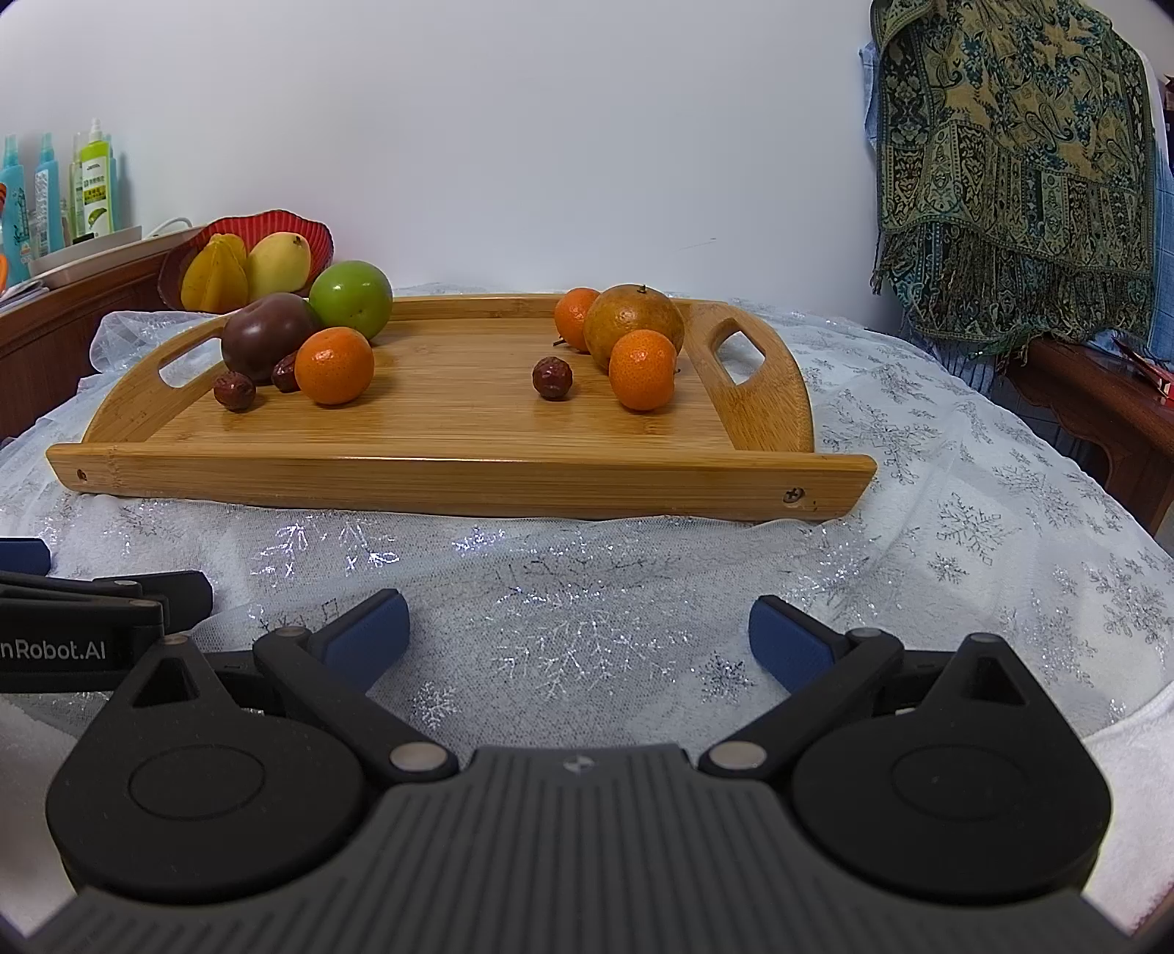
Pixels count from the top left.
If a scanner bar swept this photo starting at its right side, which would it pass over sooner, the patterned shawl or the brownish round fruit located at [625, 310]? the patterned shawl
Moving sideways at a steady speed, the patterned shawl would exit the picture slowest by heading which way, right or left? left
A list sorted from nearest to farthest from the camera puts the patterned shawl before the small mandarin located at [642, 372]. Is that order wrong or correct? wrong
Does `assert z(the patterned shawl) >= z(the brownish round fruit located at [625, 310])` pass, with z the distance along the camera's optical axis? yes
